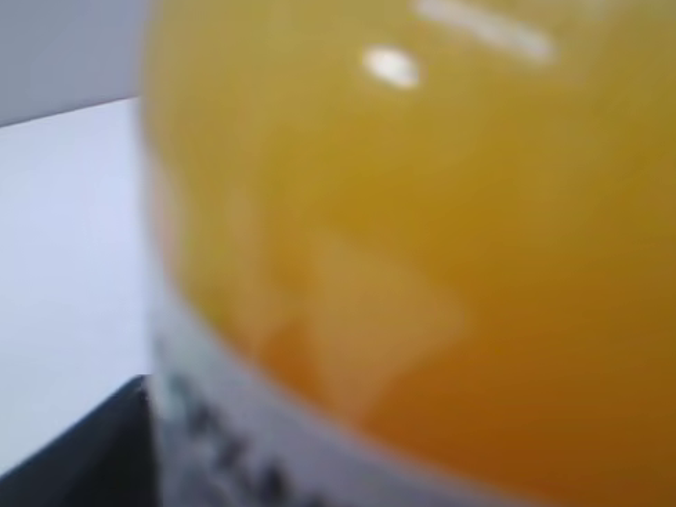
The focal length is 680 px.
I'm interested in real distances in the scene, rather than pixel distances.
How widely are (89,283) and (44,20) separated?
5.85 inches

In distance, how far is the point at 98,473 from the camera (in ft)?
0.297

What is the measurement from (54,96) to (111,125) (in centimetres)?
3.5

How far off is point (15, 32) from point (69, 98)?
39mm

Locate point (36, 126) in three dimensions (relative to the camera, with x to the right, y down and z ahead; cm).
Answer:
(-13.4, -5.7, 30.4)

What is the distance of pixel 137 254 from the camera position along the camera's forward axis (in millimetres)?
232

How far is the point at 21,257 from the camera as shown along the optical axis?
0.226 m

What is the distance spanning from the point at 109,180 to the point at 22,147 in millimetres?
48

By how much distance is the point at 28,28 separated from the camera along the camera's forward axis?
298 mm

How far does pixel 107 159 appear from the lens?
28.4 centimetres

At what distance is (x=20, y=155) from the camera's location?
0.927 feet

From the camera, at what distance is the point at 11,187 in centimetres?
26.2

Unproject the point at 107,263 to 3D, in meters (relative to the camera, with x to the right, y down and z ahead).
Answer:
(-0.077, 0.003, 0.227)

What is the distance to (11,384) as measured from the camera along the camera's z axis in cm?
18.2

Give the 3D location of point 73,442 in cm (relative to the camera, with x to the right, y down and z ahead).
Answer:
(-3.6, 2.6, 9.3)

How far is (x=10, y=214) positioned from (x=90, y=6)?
0.119 metres

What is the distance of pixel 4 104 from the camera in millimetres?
308
